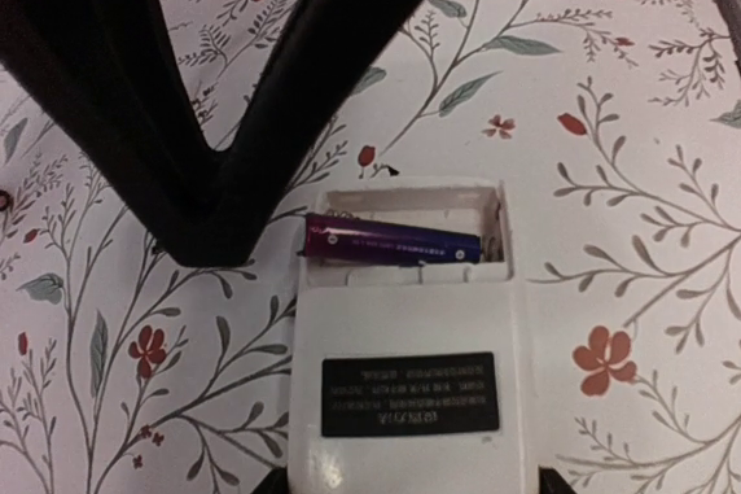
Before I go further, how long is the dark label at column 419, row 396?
Roughly 3.6cm.
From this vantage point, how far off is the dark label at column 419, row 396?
Roughly 8.8cm.
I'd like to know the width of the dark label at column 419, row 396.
Roughly 1.6cm.
